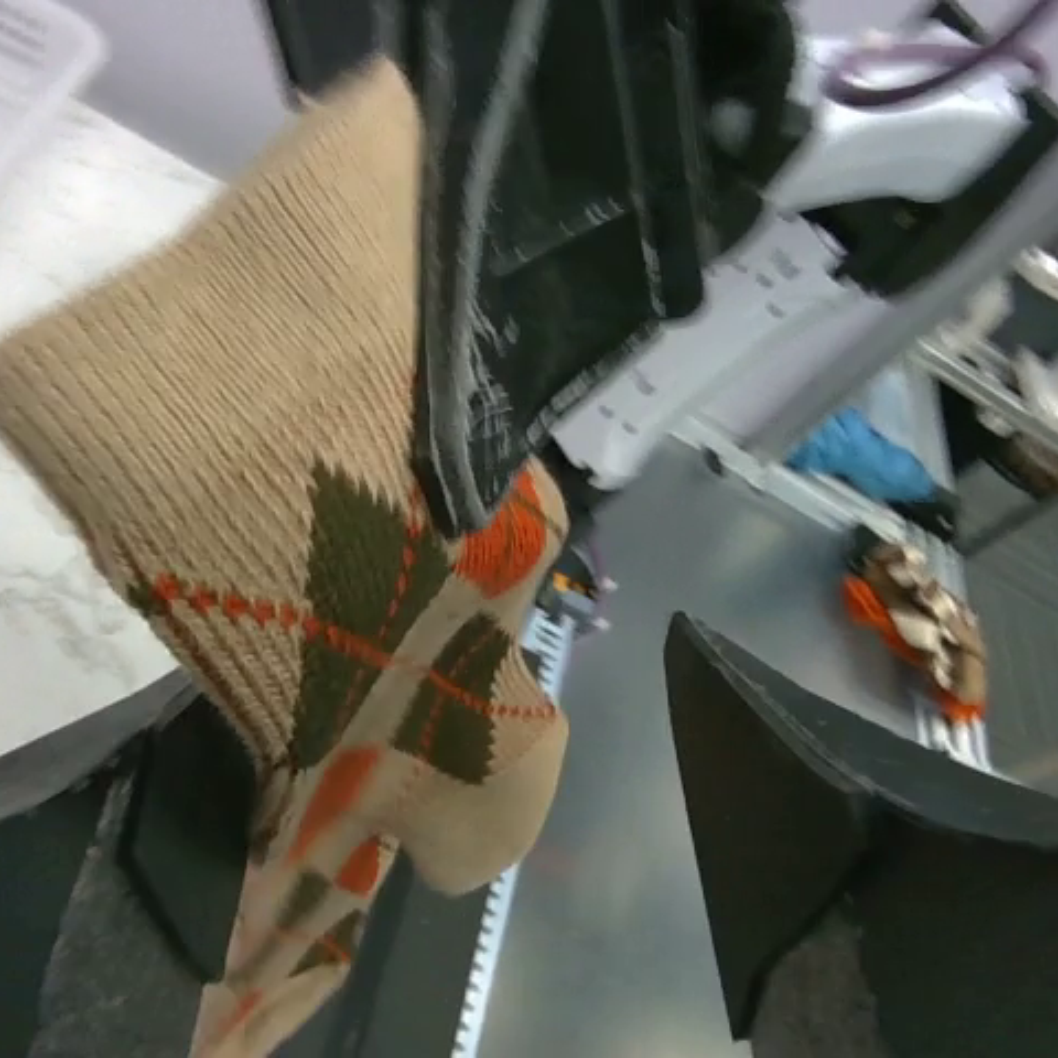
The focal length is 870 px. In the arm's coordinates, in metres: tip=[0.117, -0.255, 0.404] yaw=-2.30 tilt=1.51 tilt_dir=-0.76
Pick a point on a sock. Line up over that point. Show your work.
Sock: at (208, 408)
Where the gripper would land: (468, 639)
Error right in the picture ≈ -0.052 m
Error up in the picture ≈ -0.013 m (as if seen from straight overhead; perspective puts the point's pixel above the landing spot)
Picture right, in the arm's axes = (cos(yaw), sin(yaw)) = (cos(-2.30), sin(-2.30)) = (-0.666, -0.746)
Picture up, in the arm's axes = (-sin(yaw), cos(yaw)) = (0.746, -0.666)
Move = error right × picture right + error up × picture up = -0.052 × (-0.666, -0.746) + (-0.013) × (0.746, -0.666) = (0.025, 0.047) m
Goal = tip + move = (0.117, -0.255) + (0.025, 0.047) = (0.142, -0.208) m
Length of the move = √(0.025² + 0.047²) = 0.053 m
Lined up to begin with (within 0.02 m)? 0.053 ≥ 0.02, so no
